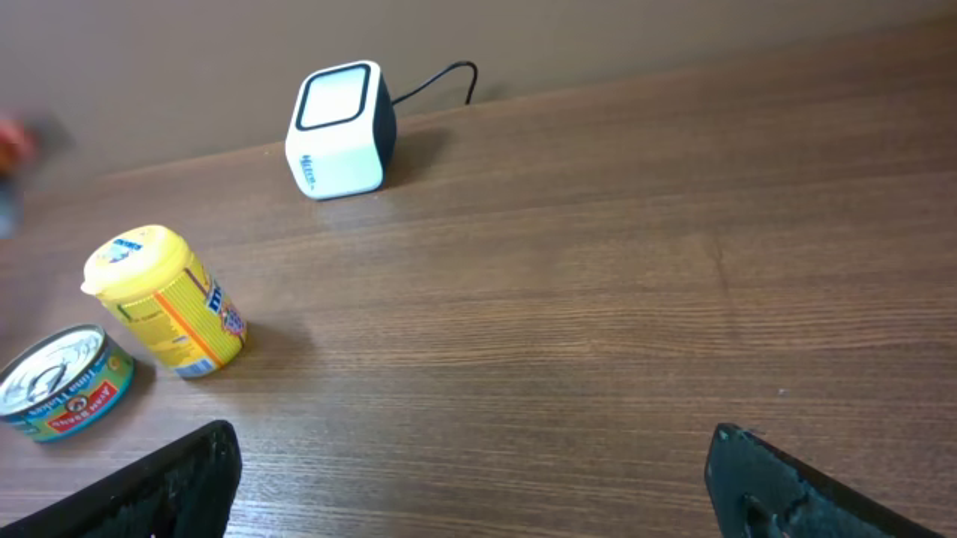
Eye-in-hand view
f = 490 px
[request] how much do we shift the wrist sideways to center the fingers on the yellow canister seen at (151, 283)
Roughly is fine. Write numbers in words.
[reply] Seven inches left.
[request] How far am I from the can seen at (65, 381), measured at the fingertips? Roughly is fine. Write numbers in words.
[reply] Thirteen inches.
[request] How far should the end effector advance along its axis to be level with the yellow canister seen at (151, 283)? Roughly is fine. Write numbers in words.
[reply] Seven inches.
